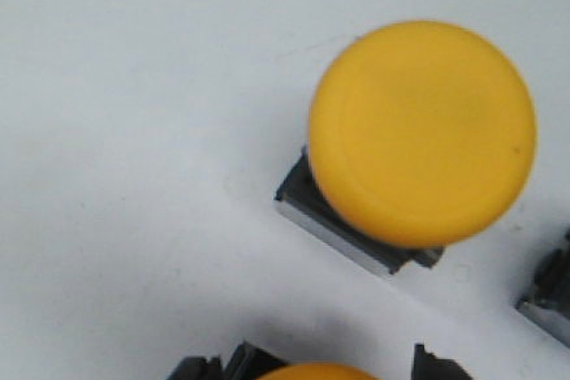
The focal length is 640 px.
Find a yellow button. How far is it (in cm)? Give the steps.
Position in the image: (423, 115)
Endpoints: (309, 134), (535, 134)
Apparent size = 535 − 309 = 226 px
True size ≈ 3.8 cm
Distance = focal length × true size / apparent size = 640 × 3.8 / 226 = 10.8 cm
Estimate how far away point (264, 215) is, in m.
0.179
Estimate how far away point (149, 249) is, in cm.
17.6
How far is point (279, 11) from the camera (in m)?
0.185
